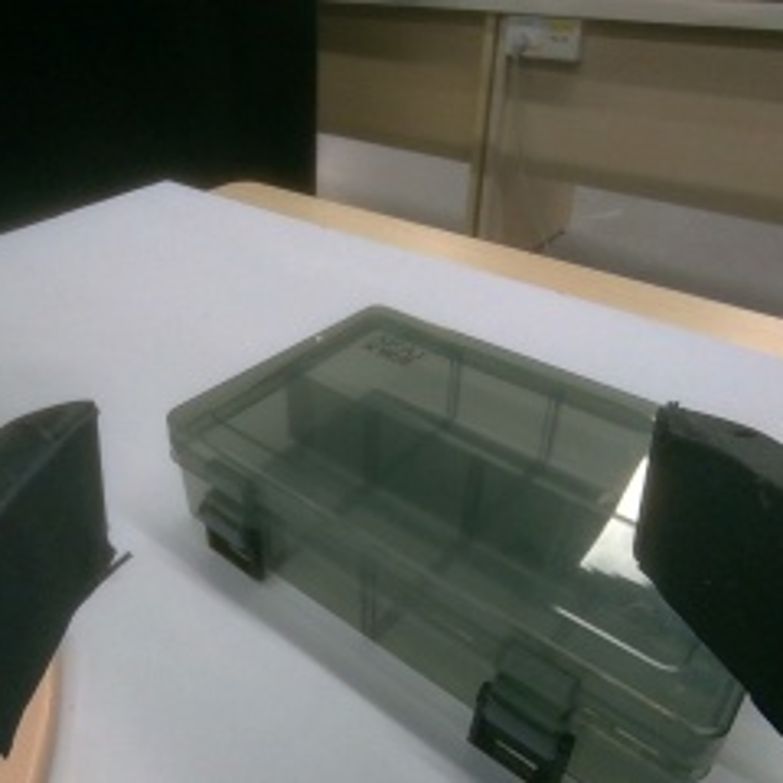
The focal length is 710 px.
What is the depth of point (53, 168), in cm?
109.9
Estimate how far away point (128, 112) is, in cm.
117.8
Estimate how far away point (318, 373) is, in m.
0.32
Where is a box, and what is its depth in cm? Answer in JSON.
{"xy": [415, 468], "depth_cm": 27.8}
